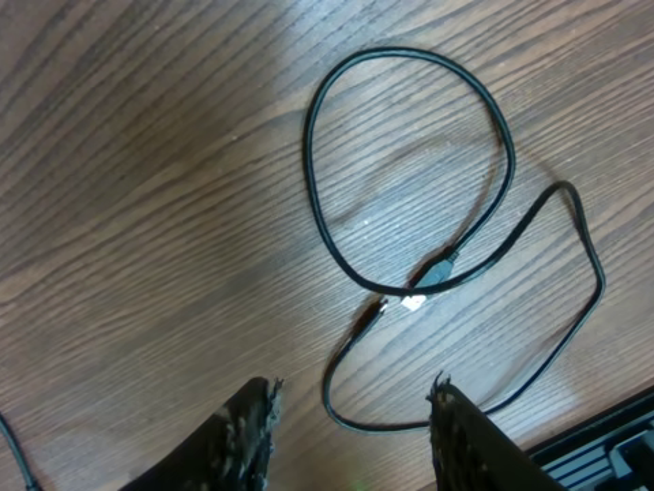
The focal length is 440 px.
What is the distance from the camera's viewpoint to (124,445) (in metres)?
0.323

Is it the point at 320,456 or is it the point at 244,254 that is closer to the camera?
the point at 244,254

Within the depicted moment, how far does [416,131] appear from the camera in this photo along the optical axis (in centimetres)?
23.9

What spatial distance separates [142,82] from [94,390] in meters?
0.200

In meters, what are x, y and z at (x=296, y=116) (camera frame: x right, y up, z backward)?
(-0.015, 0.066, -0.229)

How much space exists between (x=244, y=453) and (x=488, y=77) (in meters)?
0.221

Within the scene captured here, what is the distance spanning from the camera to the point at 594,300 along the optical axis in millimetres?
313

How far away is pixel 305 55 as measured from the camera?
21.5cm

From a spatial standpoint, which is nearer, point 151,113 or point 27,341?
point 151,113

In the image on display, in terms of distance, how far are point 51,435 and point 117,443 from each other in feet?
0.137

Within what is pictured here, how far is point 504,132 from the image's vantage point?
0.243 meters

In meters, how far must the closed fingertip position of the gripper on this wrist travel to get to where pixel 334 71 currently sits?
0.173

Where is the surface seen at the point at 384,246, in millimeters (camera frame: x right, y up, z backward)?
(36, 0, -271)

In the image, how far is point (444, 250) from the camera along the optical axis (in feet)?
0.910

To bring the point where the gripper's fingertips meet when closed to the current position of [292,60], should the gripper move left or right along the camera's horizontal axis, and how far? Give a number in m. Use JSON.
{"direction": "left", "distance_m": 0.022}

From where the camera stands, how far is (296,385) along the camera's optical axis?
31.6cm

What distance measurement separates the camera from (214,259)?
262mm

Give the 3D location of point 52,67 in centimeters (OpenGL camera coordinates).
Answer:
(-12.3, 8.0, -20.7)

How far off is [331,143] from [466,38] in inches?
3.41

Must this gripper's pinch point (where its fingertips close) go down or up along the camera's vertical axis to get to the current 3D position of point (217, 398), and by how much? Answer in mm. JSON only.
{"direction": "down", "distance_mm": 73}

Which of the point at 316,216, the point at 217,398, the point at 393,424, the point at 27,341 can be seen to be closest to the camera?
the point at 316,216

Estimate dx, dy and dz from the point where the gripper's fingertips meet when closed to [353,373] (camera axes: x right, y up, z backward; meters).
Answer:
(0.014, -0.058, -0.222)

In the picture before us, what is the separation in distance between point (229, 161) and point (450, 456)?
0.625 feet

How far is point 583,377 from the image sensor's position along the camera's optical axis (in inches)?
13.91

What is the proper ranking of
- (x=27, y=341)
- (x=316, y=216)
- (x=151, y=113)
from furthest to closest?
(x=27, y=341) > (x=316, y=216) > (x=151, y=113)

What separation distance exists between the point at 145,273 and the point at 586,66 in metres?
0.273

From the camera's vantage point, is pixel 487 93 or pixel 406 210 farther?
pixel 406 210
